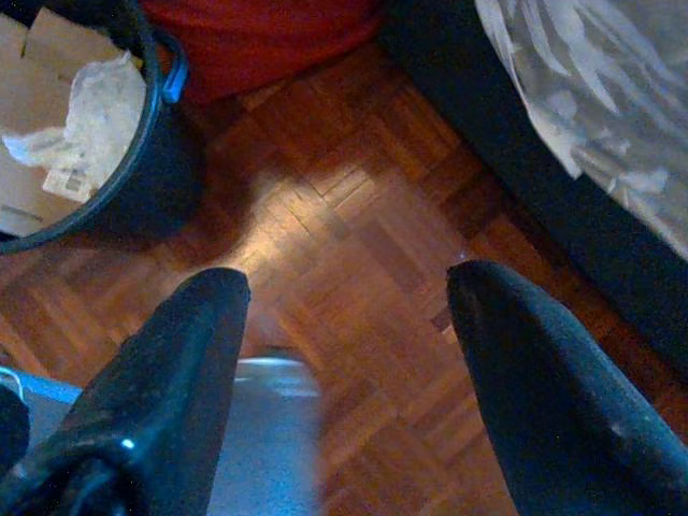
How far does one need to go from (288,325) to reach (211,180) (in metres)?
0.248

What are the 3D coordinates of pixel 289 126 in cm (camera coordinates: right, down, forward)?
(-7.7, -19.5, 66.6)

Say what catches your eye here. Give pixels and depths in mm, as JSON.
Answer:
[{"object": "patterned blanket", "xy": [602, 97], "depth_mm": 411}]

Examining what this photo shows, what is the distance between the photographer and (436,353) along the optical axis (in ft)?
2.141

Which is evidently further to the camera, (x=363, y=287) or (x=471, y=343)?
(x=363, y=287)

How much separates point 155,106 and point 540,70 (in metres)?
0.379

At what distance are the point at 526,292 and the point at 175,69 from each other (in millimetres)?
504

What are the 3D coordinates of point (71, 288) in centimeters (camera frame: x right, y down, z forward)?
(-40.3, 5.2, 65.5)

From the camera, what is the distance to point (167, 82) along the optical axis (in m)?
0.465

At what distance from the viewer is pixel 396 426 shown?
647 millimetres

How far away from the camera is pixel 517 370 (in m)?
0.073

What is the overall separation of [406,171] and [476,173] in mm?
107

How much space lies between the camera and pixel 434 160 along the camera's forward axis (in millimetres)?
665

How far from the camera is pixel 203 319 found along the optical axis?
0.236 feet

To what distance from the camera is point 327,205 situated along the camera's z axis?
661 mm

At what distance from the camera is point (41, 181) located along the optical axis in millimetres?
512

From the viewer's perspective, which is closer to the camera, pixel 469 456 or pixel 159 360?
pixel 159 360

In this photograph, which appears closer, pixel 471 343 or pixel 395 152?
pixel 471 343
